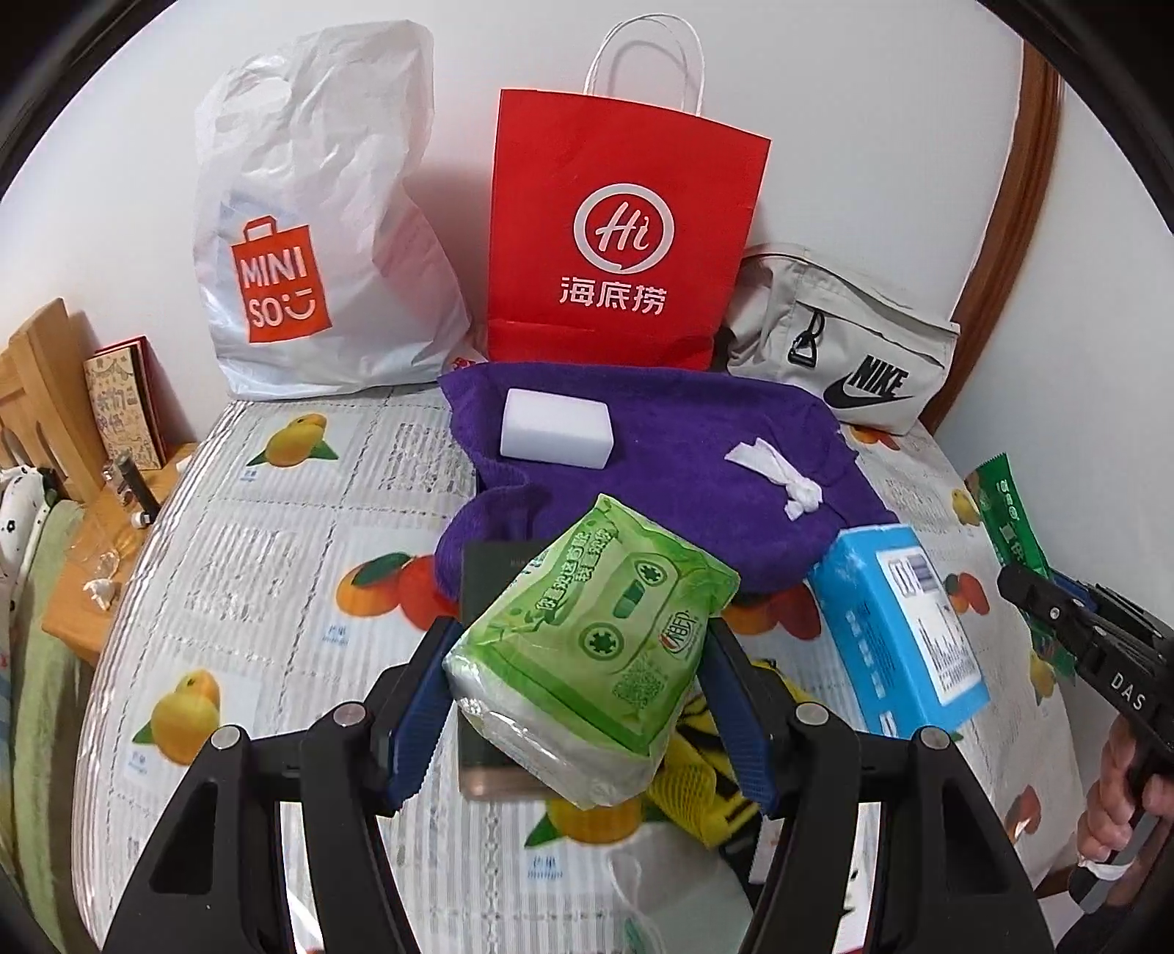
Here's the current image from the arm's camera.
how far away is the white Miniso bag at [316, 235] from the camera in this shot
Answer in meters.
0.230 meters.
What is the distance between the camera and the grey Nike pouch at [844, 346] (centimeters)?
40.1 centimeters.
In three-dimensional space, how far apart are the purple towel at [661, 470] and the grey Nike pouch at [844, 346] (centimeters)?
26.6 centimeters.
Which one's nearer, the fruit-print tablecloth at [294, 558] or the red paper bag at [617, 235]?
The fruit-print tablecloth.
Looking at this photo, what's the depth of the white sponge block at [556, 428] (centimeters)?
32.2 centimeters.
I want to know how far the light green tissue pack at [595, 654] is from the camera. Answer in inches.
3.9 inches.
